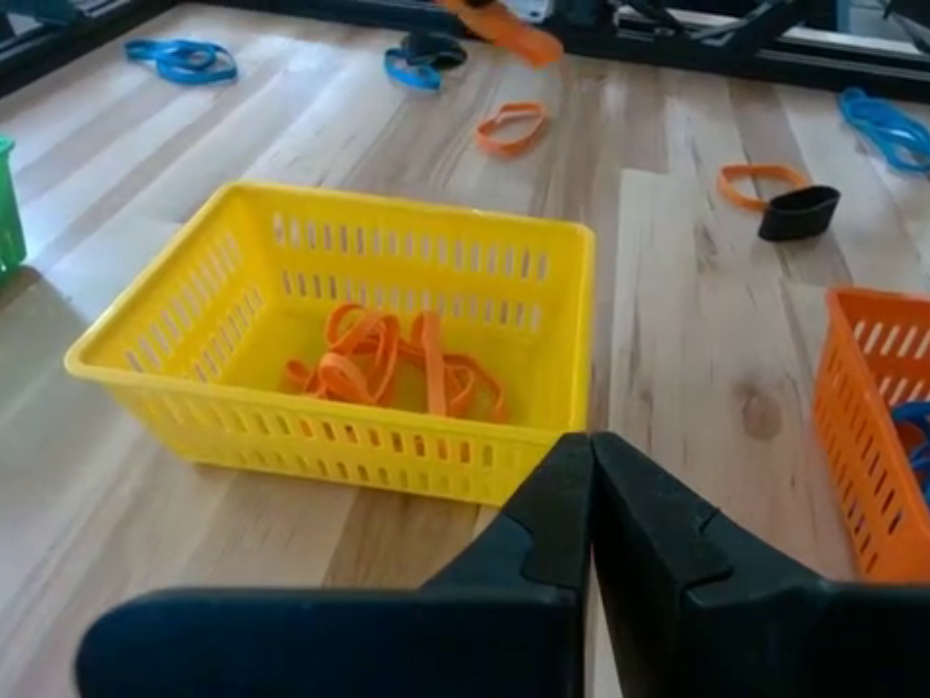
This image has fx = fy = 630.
Scanning the photo from its left edge to its right, does the centre come before or after the yellow basket at x=289, y=251?
Answer: after
To slide the yellow basket at x=289, y=251 to the horizontal centre of the photo, which way should it move, left or right?
Answer: right
